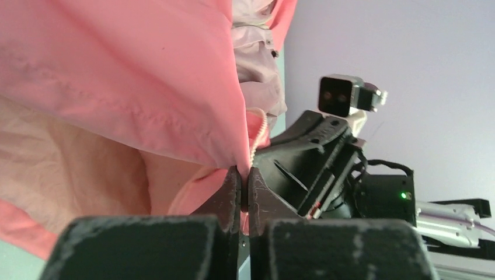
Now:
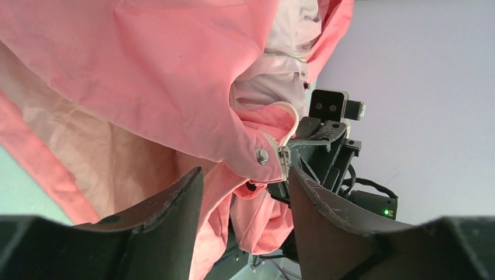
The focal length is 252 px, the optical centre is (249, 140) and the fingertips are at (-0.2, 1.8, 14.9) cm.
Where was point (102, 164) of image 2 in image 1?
[58, 189]
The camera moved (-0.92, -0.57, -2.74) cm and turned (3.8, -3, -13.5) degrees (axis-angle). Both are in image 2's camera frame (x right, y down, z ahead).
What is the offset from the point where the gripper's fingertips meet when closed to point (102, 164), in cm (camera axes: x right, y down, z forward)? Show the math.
In image 1: (58, 189)
Lens distortion: small
With the camera's turn undone = (58, 189) rotated by (-3.8, 3, 13.5) degrees = (69, 161)
Parallax in x = 69 − 102 = -33 px
Pixels from centre = 69 − 249 = -180 px
Depth = (focal length × move right − pixels from centre × move ahead) / parallax = (252 × (-0.92) − (-180) × (-2.74)) / (-33) = (-231.84 − 493.2) / (-33) = -725.04 / (-33) = 22.0 cm
Right of the camera ≈ -13.0 cm
Down from the camera ≈ 2.1 cm
Offset = (right, down, depth) − fingertips = (-13.0, 2.1, 22.0) − (-0.2, 1.8, 14.9) = (-12.8, 0.3, 7.1) cm
Between the fingers? no
